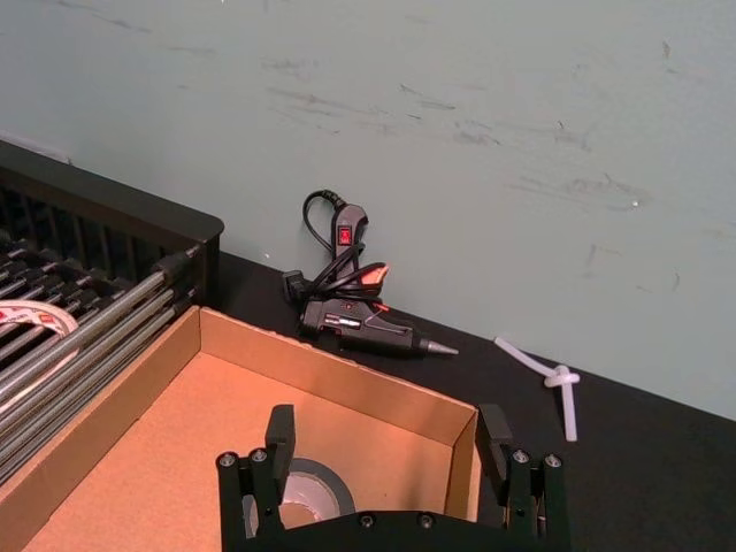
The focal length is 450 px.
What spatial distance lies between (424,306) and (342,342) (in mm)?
86

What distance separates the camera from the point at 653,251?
0.315 m

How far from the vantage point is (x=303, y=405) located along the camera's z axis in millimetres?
300

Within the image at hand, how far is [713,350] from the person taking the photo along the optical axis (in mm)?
341

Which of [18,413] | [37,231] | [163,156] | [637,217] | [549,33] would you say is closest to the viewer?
[18,413]

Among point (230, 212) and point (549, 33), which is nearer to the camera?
point (549, 33)

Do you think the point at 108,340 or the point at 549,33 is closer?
the point at 108,340

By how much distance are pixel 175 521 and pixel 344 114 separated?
0.275 metres

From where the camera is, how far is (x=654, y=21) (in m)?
0.250

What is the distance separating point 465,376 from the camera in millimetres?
353

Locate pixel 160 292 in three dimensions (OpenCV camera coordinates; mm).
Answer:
(-126, 6, 270)

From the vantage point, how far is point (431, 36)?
0.938 ft

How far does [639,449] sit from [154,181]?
1.497 ft

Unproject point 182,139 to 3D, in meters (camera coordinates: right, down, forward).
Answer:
(-0.159, -0.121, 0.380)

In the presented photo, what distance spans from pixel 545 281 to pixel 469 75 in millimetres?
162

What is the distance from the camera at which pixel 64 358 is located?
8.30 inches

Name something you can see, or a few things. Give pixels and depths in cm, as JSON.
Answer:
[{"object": "glue gun", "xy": [359, 324], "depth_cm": 34.2}, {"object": "grey roll", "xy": [301, 497], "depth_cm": 23.8}]

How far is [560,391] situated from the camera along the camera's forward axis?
35.6 centimetres
